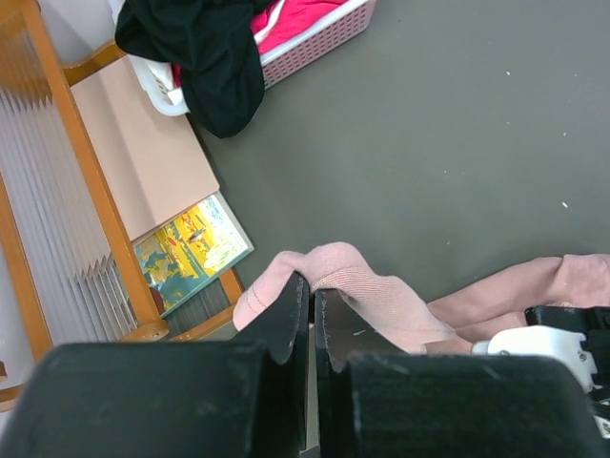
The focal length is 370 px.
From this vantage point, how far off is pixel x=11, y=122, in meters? 0.557 m
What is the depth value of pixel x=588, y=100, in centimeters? 45.5 cm
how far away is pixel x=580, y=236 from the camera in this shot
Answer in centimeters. 43.1 cm
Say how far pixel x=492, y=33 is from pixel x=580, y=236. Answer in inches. 11.4 in
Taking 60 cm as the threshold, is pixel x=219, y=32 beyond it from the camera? no
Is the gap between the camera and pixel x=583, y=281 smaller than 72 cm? yes
